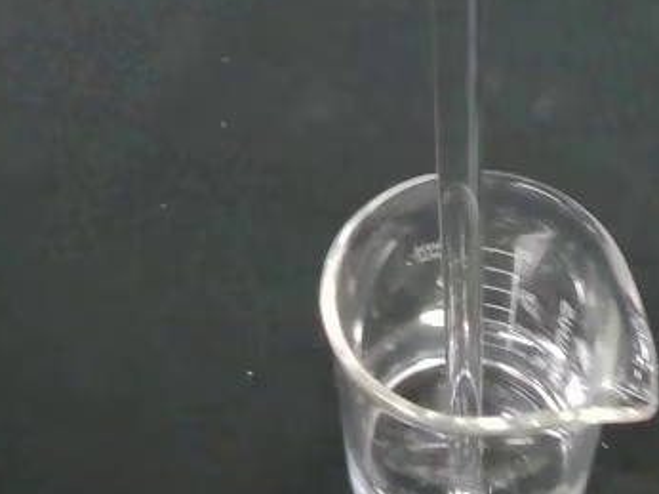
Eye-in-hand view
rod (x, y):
(454, 63)
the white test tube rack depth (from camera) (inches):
white test tube rack not found
